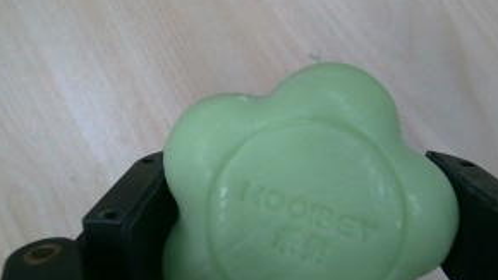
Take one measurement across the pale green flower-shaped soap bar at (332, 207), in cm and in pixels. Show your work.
Actual size ≈ 5.6 cm
Endpoints: (180, 205), (456, 209)
Size in pixels = √((456 - 180)² + (209 - 205)²) = 276 px
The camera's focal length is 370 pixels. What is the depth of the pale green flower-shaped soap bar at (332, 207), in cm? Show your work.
Distance = focal length · actual size / size in pixels = 370 · 5.6 / 276 = 7.5 cm
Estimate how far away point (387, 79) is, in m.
0.148
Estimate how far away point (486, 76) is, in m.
0.146
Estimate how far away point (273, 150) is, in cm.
6.9
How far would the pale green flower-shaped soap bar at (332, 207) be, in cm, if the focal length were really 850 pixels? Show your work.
Distance = focal length · actual size / size in pixels = 850 · 5.6 / 276 = 17.2 cm
